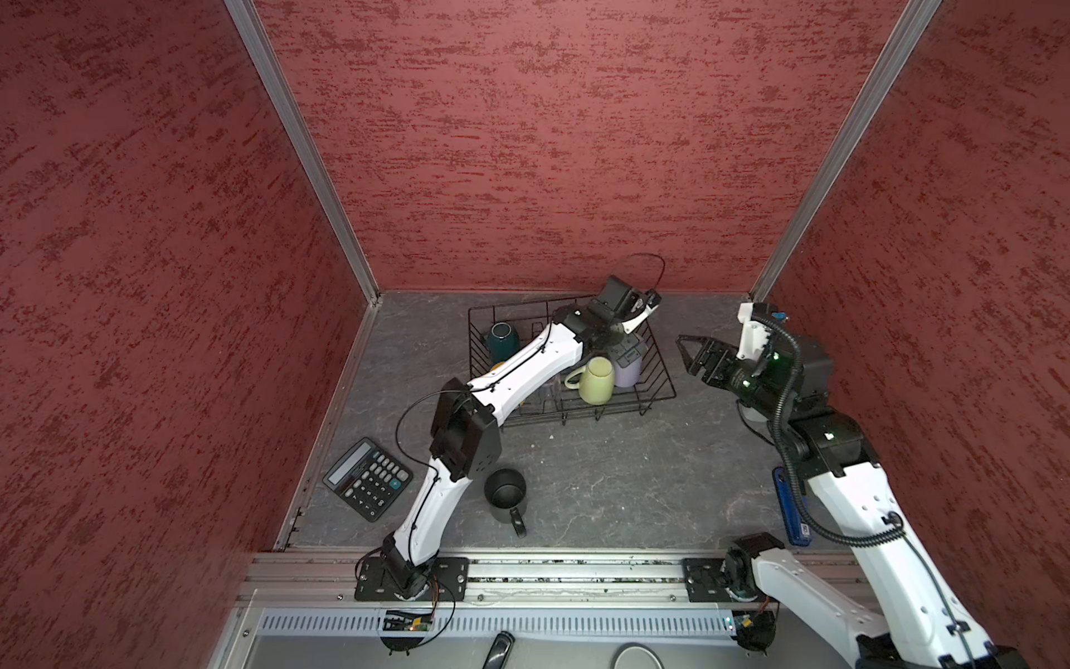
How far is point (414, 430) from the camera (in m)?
0.950
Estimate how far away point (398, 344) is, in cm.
111.5
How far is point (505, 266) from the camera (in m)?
1.190
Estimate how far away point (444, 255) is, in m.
1.168
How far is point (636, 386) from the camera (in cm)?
100.9
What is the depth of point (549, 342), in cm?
60.6
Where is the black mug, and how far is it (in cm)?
(505, 489), 85.2 cm
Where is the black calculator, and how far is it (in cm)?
(370, 479), 85.3 cm
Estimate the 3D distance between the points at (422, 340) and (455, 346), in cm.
9.6
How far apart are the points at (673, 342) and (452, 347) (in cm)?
61.5
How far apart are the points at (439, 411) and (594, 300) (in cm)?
31.1
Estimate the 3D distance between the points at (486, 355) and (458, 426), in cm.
47.9
